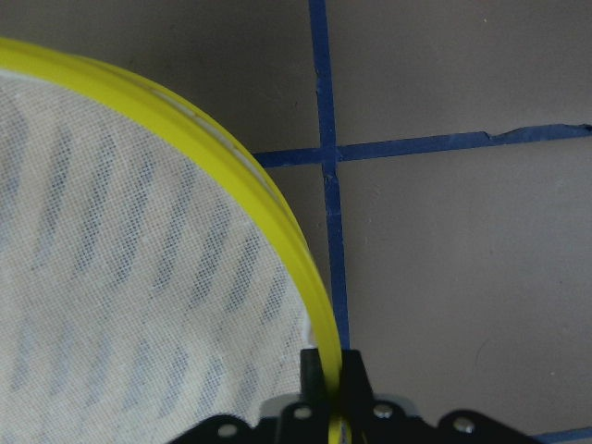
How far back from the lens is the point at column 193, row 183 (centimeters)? It's about 15.0 cm away.
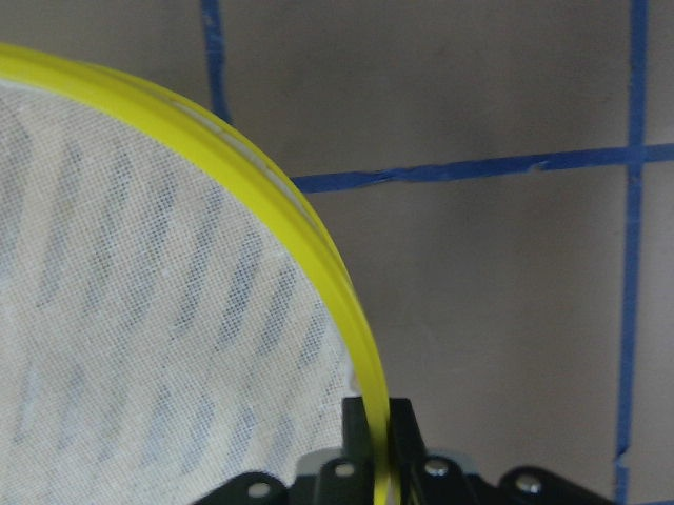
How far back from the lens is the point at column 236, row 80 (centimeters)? It's about 27.1 cm away.
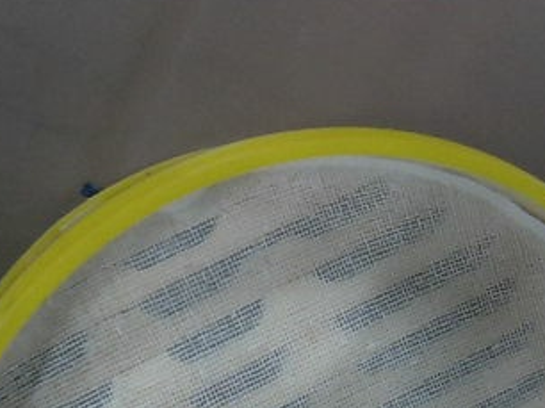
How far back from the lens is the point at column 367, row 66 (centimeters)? It's about 27.3 cm away.
